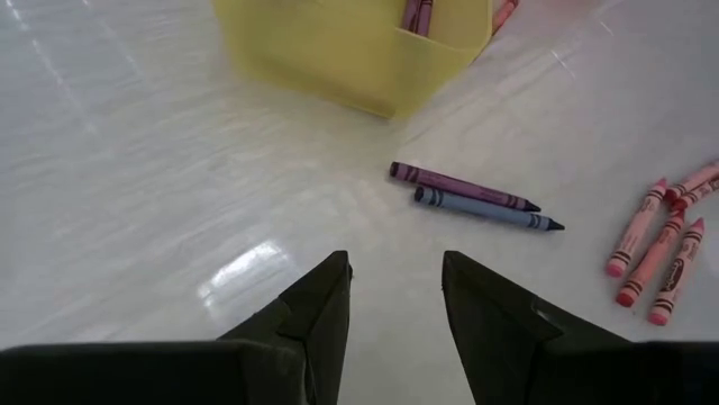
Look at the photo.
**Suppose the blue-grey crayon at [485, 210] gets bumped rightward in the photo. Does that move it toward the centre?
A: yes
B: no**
B

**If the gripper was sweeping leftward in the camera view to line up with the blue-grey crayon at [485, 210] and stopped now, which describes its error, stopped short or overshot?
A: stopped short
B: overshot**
B

